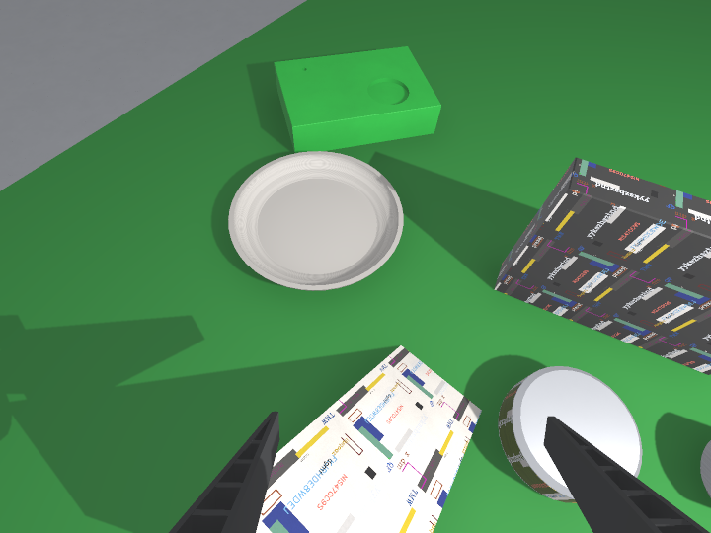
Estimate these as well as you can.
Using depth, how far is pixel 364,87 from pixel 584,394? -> approx. 0.352 m
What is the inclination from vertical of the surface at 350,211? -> approx. 90 degrees
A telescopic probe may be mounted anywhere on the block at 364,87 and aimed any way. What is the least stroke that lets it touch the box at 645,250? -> approx. 0.176 m
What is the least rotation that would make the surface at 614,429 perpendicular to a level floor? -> approx. 90 degrees
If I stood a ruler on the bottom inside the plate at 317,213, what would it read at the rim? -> approx. 0.014 m
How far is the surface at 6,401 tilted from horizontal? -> approx. 0 degrees
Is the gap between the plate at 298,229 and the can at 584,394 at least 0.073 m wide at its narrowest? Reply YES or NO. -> YES
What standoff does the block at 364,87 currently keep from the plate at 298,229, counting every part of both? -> approx. 0.017 m
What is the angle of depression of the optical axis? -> approx. 59 degrees
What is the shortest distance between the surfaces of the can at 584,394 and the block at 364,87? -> approx. 0.278 m
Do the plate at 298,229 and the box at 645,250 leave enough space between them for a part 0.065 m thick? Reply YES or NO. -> YES
